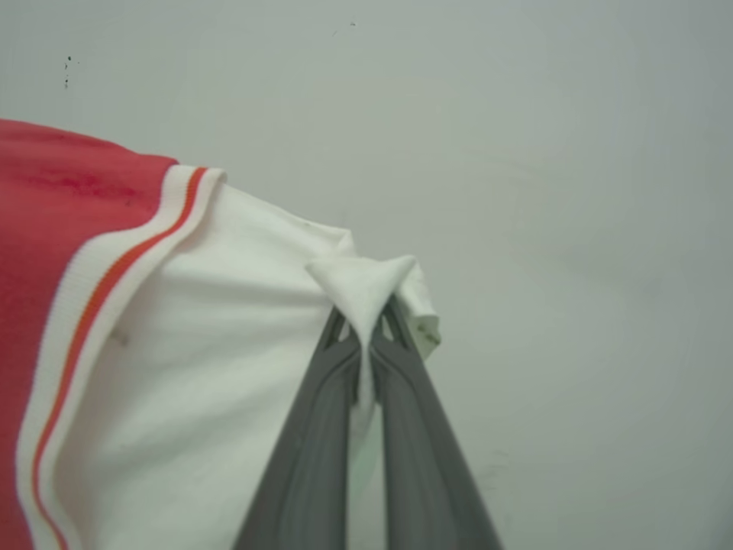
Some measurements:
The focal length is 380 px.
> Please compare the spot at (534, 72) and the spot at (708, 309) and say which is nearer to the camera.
the spot at (534, 72)
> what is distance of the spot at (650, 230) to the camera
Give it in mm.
approx. 478mm
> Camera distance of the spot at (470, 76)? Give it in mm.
approx. 426mm
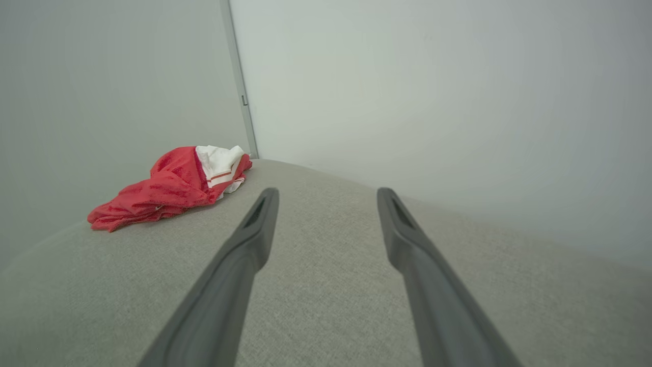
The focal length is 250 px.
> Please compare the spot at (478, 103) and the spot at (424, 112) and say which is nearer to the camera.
the spot at (478, 103)
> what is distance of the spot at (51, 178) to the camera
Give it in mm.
approx. 568mm
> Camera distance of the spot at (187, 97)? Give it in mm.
approx. 763mm
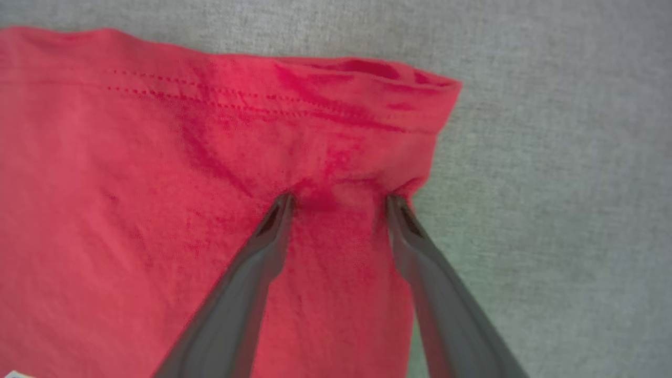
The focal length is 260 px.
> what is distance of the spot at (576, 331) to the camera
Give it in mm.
approx. 114mm
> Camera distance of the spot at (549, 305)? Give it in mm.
approx. 113mm
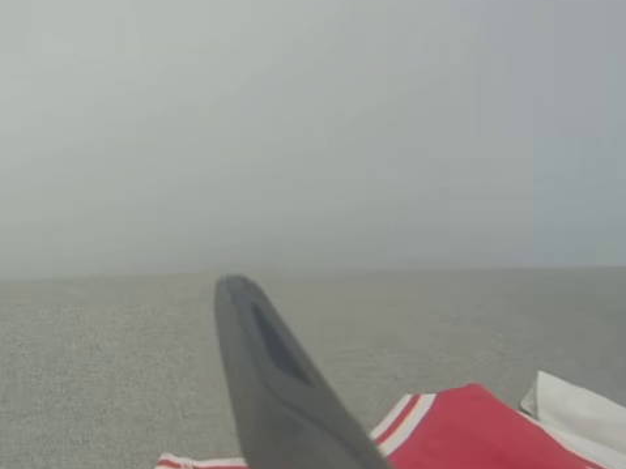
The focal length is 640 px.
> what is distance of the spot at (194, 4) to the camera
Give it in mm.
approx. 592mm
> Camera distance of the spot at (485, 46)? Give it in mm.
approx. 728mm
